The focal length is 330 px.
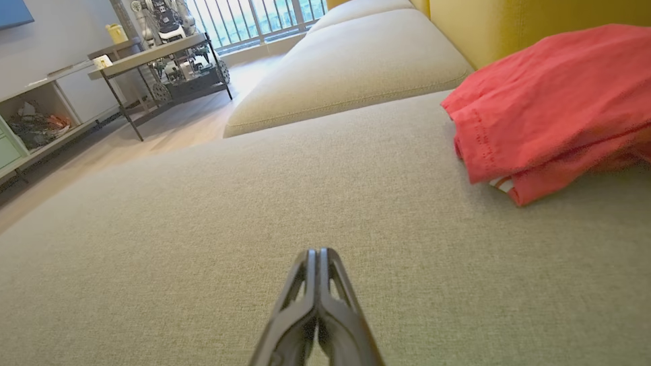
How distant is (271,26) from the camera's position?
3.99 m

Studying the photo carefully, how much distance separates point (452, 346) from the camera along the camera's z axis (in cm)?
16.9

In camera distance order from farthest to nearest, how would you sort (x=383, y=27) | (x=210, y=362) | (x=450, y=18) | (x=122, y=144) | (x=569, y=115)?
(x=122, y=144) > (x=383, y=27) > (x=450, y=18) > (x=569, y=115) > (x=210, y=362)

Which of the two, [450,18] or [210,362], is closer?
[210,362]

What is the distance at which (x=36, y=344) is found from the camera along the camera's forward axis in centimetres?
23.9

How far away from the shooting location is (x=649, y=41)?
226mm

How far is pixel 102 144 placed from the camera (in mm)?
2389

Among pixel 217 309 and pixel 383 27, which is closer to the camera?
pixel 217 309

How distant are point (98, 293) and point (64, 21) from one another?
345.6 centimetres

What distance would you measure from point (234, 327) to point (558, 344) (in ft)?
0.60

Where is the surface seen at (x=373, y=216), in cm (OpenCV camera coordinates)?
(3.7, 2.6, 25.7)

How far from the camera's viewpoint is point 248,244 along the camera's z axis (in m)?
0.27

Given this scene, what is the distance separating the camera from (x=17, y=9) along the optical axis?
7.711 feet

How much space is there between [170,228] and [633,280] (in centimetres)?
34.9

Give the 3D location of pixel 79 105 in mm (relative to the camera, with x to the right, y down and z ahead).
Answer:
(-1760, -559, 2376)

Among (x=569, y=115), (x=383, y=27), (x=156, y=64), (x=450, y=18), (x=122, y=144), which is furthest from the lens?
(x=156, y=64)

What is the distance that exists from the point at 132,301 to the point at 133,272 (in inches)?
1.32

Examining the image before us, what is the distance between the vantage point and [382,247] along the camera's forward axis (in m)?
0.23

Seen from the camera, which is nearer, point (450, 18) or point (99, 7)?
point (450, 18)

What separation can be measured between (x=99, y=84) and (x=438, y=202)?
10.006ft

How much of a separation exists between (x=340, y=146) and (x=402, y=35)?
75.0cm

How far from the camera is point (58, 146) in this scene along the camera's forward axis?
8.041ft

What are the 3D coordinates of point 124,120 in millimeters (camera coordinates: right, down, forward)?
(-1739, -537, 2884)
